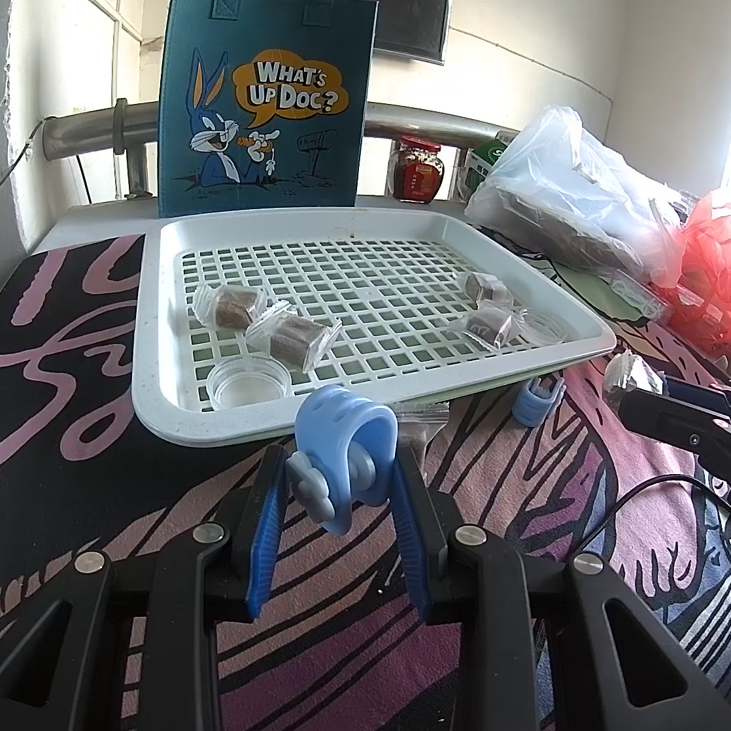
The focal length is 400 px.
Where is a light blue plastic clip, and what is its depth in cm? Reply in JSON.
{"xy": [342, 450], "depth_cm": 9.8}
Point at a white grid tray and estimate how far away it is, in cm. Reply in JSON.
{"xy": [176, 418], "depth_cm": 14.8}
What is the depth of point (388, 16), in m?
1.162
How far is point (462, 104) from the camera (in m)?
1.551
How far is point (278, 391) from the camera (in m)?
0.198
